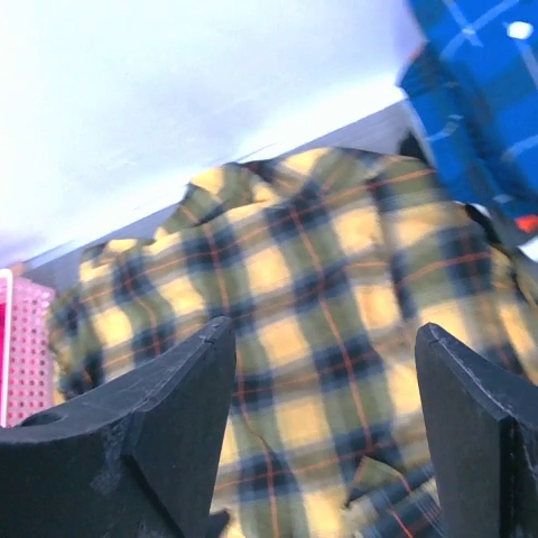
Mirror this picture across its horizontal midline: is the white button at x=519, y=28 now left or right of centre?
Right

On a round trip from its current spot to the white button at x=519, y=28 and back, does the gripper's return leg head left in the camera view?
Yes

